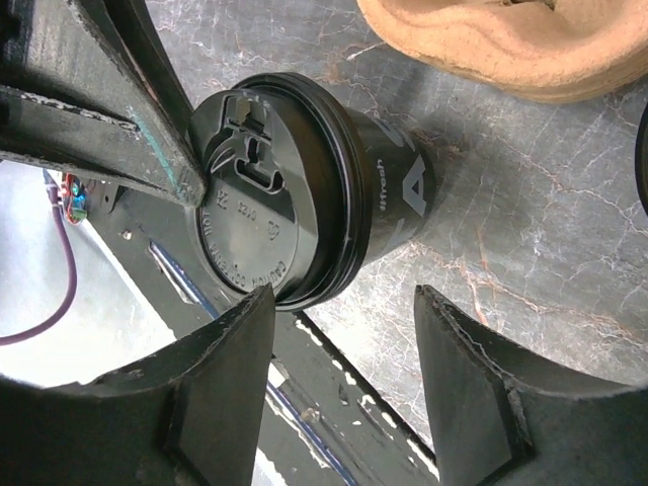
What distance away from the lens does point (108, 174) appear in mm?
169

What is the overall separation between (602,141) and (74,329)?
0.53 m

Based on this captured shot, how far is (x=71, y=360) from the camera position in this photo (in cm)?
52.4

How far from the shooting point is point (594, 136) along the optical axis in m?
0.18

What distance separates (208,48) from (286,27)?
0.07 m

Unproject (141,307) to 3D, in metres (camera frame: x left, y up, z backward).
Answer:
(0.167, -0.059, -0.411)

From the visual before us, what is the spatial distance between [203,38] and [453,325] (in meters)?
0.29

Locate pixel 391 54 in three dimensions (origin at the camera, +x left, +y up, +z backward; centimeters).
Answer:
(-3.6, 9.9, -22.8)

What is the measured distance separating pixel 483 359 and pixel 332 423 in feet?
0.76

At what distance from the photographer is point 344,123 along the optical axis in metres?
0.14

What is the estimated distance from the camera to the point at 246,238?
0.526 feet

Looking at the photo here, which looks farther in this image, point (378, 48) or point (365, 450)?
point (365, 450)

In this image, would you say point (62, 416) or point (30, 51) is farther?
point (30, 51)

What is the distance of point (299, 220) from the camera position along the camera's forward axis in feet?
0.45

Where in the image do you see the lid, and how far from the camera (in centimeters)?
(255, 214), 15.5 centimeters

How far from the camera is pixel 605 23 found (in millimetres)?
112

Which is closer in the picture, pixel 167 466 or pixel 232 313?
pixel 167 466

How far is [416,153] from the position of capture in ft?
0.64
